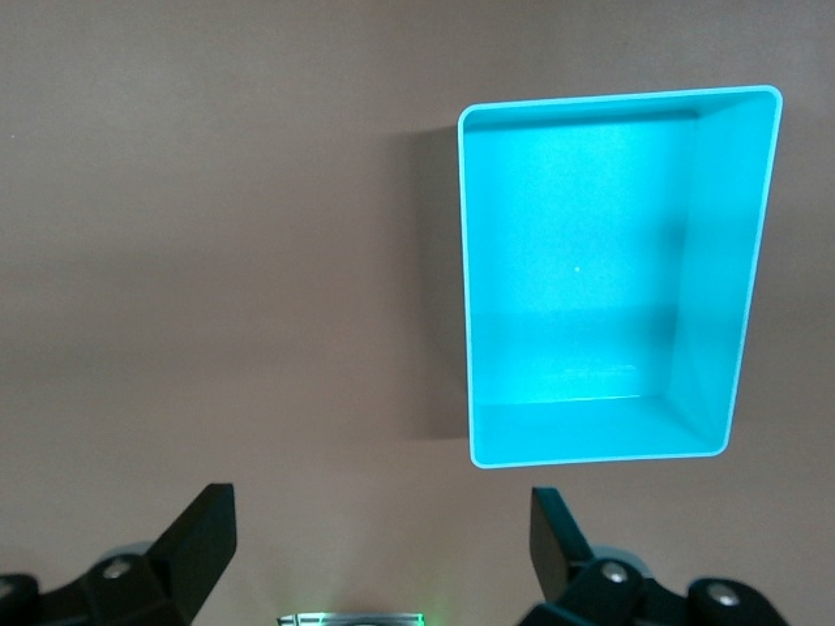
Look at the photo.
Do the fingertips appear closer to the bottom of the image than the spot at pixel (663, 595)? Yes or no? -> No.
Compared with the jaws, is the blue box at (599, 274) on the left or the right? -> right
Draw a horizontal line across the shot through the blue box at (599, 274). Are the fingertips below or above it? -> Below.
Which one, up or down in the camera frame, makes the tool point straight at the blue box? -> up
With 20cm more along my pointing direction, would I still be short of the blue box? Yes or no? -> Yes.
